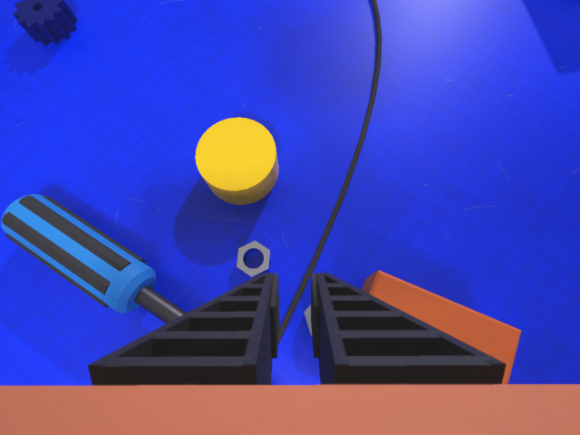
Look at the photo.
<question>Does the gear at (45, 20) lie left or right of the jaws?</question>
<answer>left</answer>
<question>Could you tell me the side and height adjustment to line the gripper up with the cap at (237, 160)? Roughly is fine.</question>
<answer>29mm to the left; 32mm up</answer>
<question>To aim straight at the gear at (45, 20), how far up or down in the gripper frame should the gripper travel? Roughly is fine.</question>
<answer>106mm up</answer>
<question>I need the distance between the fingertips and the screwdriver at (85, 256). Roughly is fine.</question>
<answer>about 106mm</answer>
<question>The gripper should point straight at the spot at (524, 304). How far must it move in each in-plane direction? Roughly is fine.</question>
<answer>113mm to the right; 35mm down</answer>
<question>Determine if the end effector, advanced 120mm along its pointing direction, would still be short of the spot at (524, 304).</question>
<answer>no</answer>
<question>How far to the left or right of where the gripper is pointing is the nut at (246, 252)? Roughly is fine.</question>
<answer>24mm to the left</answer>
